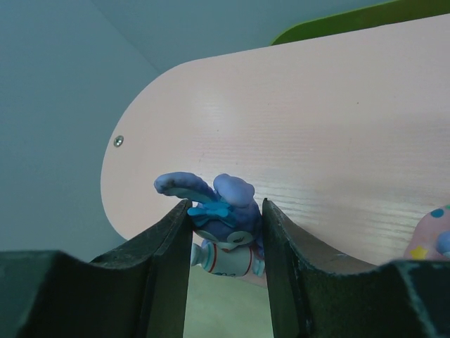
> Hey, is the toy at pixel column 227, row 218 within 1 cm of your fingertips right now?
no
